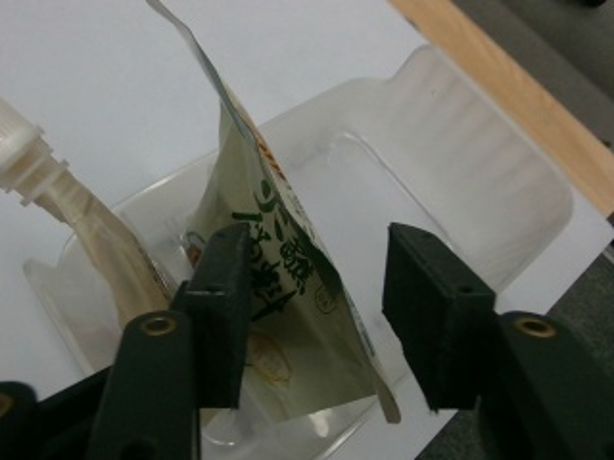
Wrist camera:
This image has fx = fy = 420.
How far from the camera would you say the spot at pixel (93, 48) is?
A: 29.5 centimeters B: 17.5 centimeters
Answer:
A
what is distance of the spot at pixel (471, 307) to the camera
A: 13.3 centimeters B: 7.2 centimeters
Answer:
B
Which of these two is further from the camera: the spot at pixel (64, 33), the spot at pixel (41, 223)?
A: the spot at pixel (64, 33) B: the spot at pixel (41, 223)
Answer:
A
